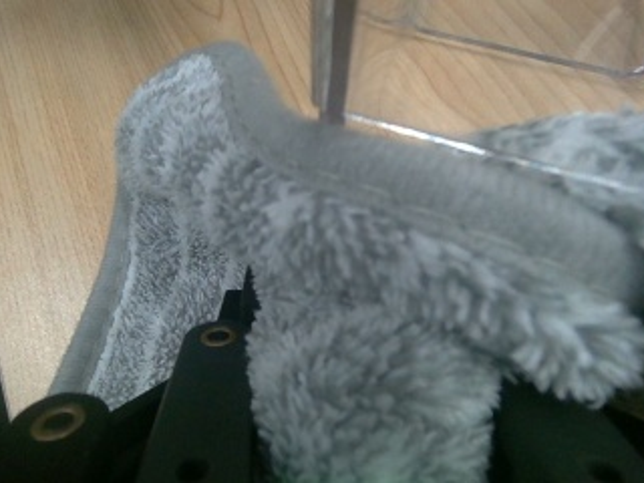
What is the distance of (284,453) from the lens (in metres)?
0.061

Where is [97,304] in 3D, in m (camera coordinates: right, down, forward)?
(-0.054, 0.015, 0.102)

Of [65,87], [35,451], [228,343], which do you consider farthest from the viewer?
[65,87]

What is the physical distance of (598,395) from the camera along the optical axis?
0.214ft

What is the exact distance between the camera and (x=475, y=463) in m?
0.062

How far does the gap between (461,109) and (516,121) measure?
17 mm

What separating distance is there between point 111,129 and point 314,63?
0.234 ft

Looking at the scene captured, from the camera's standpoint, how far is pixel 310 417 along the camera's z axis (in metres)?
0.063

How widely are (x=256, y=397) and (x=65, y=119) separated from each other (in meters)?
0.125

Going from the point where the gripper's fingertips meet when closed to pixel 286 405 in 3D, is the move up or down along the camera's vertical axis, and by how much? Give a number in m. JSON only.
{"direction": "down", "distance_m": 0.018}

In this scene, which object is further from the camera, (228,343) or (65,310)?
(65,310)

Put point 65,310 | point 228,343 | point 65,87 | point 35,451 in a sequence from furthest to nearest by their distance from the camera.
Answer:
point 65,87
point 65,310
point 228,343
point 35,451

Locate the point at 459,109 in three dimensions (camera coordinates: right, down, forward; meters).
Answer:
(0.044, -0.043, 0.144)

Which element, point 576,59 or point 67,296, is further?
point 576,59

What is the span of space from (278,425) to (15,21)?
0.178 meters

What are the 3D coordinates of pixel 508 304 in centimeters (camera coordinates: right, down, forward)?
(2.7, 0.9, 6.6)

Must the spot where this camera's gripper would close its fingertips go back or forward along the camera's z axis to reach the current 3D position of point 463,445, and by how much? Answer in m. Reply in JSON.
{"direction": "back", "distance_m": 0.051}

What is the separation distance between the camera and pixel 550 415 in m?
0.061

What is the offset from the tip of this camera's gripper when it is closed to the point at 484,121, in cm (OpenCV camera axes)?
(5.0, -4.5, 3.0)

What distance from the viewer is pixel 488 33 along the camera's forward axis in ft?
0.510

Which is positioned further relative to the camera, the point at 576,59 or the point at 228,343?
the point at 576,59

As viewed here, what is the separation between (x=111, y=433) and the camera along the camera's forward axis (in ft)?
0.201

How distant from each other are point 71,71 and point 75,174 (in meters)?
0.042

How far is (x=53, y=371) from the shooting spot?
0.339 ft

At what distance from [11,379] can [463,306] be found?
118 mm

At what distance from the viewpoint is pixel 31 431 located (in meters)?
0.056

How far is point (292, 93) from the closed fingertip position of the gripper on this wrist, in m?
0.064
